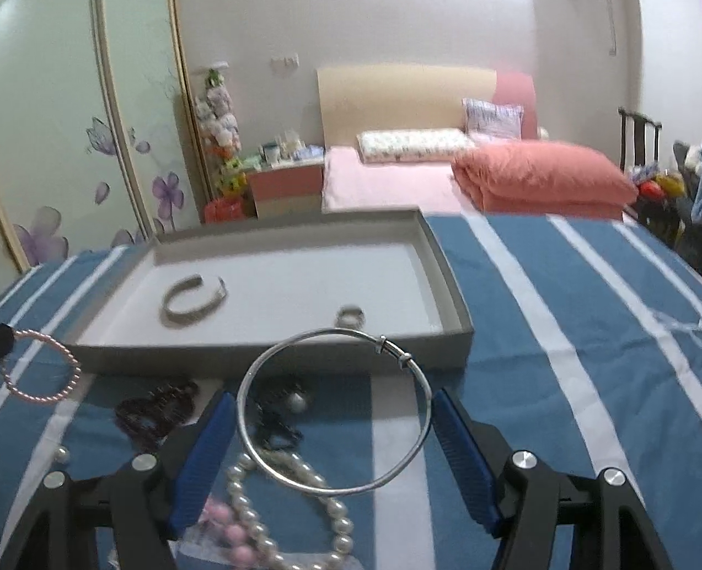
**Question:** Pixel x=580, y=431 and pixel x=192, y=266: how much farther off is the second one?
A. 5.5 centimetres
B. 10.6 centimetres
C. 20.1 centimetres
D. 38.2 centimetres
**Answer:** C

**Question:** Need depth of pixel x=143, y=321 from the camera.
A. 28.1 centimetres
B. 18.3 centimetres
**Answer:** A

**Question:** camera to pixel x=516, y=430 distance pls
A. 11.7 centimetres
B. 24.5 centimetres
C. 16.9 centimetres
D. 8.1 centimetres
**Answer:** C

